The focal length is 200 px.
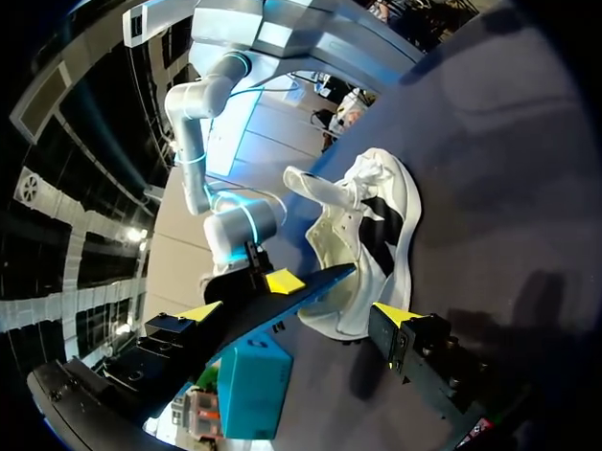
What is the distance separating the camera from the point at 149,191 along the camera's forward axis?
15.037ft

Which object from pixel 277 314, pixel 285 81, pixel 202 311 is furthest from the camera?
pixel 285 81

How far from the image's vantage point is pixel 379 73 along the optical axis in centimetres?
55.0

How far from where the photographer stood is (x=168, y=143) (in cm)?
471.6

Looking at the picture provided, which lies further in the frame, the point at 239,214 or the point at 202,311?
the point at 239,214

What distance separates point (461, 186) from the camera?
18.1cm

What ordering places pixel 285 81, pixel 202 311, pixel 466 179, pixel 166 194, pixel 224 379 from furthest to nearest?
pixel 285 81 → pixel 166 194 → pixel 224 379 → pixel 466 179 → pixel 202 311

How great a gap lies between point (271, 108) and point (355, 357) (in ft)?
9.760

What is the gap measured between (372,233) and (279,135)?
2.645 meters

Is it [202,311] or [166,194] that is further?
[166,194]

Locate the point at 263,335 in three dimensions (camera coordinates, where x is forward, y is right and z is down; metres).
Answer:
(0.589, -0.124, 0.362)

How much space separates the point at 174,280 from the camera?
2000mm

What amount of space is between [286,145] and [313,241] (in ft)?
8.390

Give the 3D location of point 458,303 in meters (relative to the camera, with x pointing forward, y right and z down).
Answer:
(0.148, 0.161, 0.078)

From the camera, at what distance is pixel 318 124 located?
8.848 ft

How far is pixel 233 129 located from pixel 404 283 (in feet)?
6.849

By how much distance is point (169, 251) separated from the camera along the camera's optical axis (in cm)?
198.4

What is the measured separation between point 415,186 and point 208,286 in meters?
0.318

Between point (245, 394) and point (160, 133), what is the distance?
6.381 meters

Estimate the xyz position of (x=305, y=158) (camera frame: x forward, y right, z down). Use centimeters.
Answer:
(266.0, 6.0, -91.4)

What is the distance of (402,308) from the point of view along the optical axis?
0.200m

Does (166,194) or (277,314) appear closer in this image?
(277,314)

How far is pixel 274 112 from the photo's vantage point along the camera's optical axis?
8.298 feet
